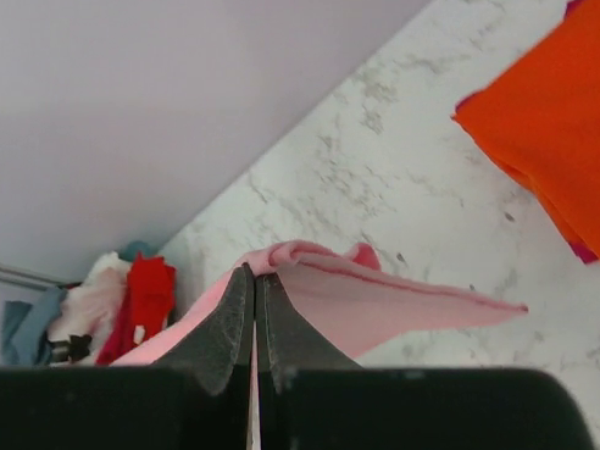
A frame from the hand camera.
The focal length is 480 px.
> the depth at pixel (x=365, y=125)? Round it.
68 centimeters.
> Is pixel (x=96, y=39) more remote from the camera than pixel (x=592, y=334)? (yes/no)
Yes.
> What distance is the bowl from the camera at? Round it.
Not visible.
